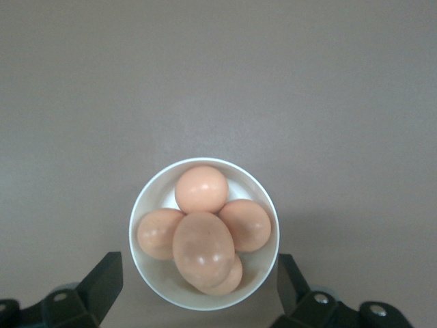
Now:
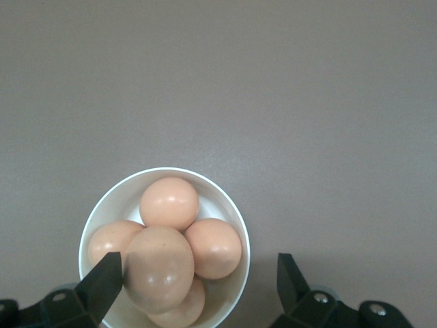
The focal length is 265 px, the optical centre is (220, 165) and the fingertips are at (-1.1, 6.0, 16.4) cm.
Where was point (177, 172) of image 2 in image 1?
[206, 161]
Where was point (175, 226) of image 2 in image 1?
[211, 210]
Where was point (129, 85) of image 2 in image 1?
[146, 77]
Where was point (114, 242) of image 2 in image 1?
[160, 229]
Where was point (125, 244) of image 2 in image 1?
[171, 230]
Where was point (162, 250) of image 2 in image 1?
[207, 234]
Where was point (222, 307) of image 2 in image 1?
[257, 274]
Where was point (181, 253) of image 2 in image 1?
[222, 236]
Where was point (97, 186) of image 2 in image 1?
[130, 177]
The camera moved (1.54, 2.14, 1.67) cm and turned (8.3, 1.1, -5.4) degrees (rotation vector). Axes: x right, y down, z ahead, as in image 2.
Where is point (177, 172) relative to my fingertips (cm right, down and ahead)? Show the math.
In image 1: (206, 161)
Lens distortion: small
Corrected for the turn = (206, 161) rotated by (-8.3, -1.1, 5.4) degrees = (199, 198)
Disparity in y = 198 − 172 = 26 px
Pixels from centre = 198 − 165 = 33 px
Depth = (focal length × move down − pixels from centre × move ahead) / disparity = (265 × 2.14 − 33 × 1.67) / 26 = (567.1 − 55.11) / 26 = 511.99 / 26 = 19.7 cm
Right of the camera = (x − centre x) × depth / focal length = (177 − 220) × 19.7 / 265 = -3.2 cm
Down from the camera = (y − centre y) × depth / focal length = (172 − 165) × 19.7 / 265 = 0.5 cm
From the fingertips = (right, down, depth) − fingertips = (-3.2, 0.5, 19.7) − (-1.1, 6.0, 16.4) = (-2.1, -5.5, 3.3) cm
Would the fingertips close on that exact spot? no
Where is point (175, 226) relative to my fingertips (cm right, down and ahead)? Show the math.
In image 1: (211, 210)
Lens distortion: small
Corrected for the turn = (211, 210) rotated by (-8.3, -1.1, 5.4) degrees = (199, 249)
Disparity in x = 199 − 175 = 24 px
Pixels from centre = 199 − 220 = -21 px
Depth = (focal length × move right − pixels from centre × move ahead) / disparity = (265 × 1.54 − (-21) × 1.67) / 24 = (408.1 − (-35.07)) / 24 = 443.17 / 24 = 18.5 cm
Right of the camera = (x − centre x) × depth / focal length = (175 − 220) × 18.5 / 265 = -3.1 cm
Down from the camera = (y − centre y) × depth / focal length = (226 − 165) × 18.5 / 265 = 4.3 cm
From the fingertips = (right, down, depth) − fingertips = (-3.1, 4.3, 18.5) − (-1.1, 6.0, 16.4) = (-2.0, -1.7, 2.1) cm
Would the fingertips close on that exact spot? no
